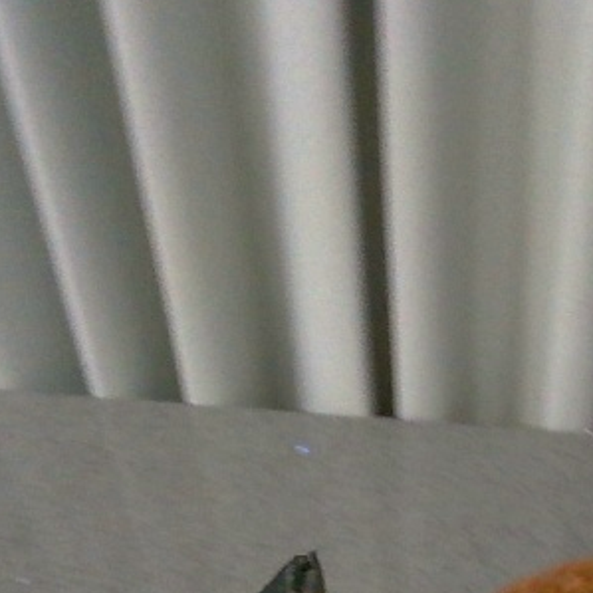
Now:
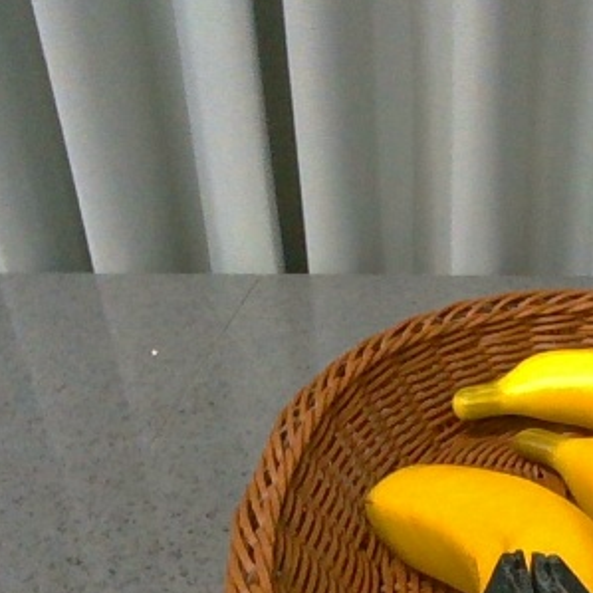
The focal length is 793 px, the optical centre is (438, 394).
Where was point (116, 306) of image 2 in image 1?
[206, 454]
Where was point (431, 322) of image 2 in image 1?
[527, 592]
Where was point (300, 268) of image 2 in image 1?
[389, 404]
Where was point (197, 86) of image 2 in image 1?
[294, 232]
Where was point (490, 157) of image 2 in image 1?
out of view
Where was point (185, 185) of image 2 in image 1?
[278, 316]
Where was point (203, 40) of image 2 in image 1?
[302, 193]
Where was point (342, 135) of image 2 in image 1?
[439, 289]
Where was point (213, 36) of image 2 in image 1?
[313, 191]
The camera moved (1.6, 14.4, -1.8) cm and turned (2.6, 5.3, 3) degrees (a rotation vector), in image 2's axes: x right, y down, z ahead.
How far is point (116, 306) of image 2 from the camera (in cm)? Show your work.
Match in image 1: (206, 454)
Lens distortion: small
Without the rotation = (206, 454) rotated by (-2.6, -5.3, -3) degrees = (127, 507)
Shift in y = 507 − 306 = 201 px
Pixels from centre = 507 − 394 = 113 px
Depth = (focal length × move down − pixels from centre × move ahead) / shift = (793 × 14.4 − 113 × (-1.8)) / 201 = (11419.2 − (-203.4)) / 201 = 11622.6 / 201 = 57.8 cm
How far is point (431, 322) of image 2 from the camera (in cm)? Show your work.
Match in image 1: (527, 592)
Lens distortion: small
Without the rotation = (527, 592) rotated by (-2.6, -5.3, -3) degrees = (465, 626)
Shift in y = 626 − 322 = 304 px
Pixels from centre = 626 − 394 = 232 px
Depth = (focal length × move down − pixels from centre × move ahead) / shift = (793 × 14.4 − 232 × (-1.8)) / 304 = (11419.2 − (-417.6)) / 304 = 11836.8 / 304 = 38.9 cm
